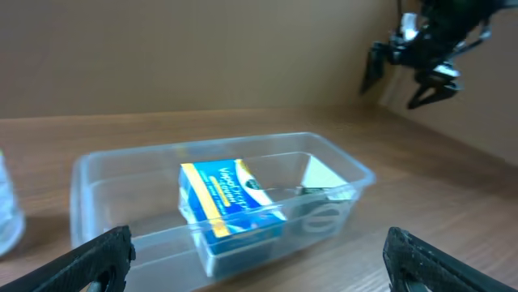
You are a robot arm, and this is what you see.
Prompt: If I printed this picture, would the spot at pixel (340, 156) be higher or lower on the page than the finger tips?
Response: higher

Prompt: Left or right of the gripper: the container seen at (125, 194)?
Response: left

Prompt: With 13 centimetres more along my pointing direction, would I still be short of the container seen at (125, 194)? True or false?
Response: true

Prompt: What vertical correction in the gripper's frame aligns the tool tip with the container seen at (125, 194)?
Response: down by 10.7 centimetres

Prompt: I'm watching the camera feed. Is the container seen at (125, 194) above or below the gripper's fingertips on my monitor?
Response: above

